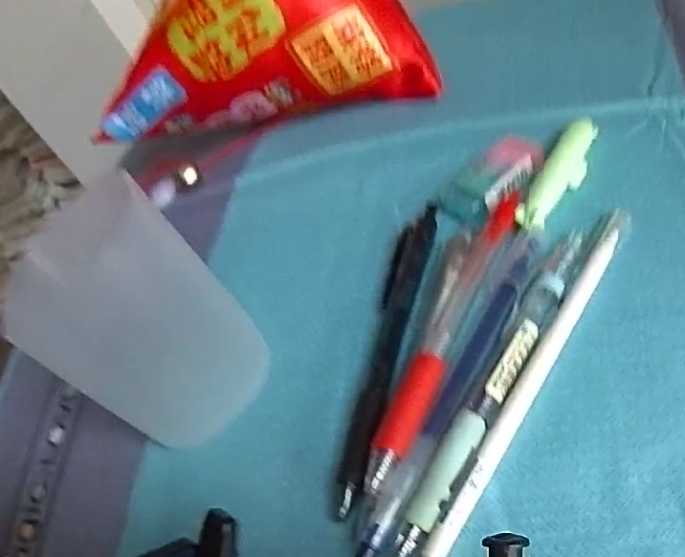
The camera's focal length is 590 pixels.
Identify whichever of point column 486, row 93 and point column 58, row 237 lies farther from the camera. Point column 486, row 93
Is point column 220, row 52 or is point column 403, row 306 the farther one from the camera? Point column 220, row 52
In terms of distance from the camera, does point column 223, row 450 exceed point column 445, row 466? Yes
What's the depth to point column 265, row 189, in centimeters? About 33.4cm
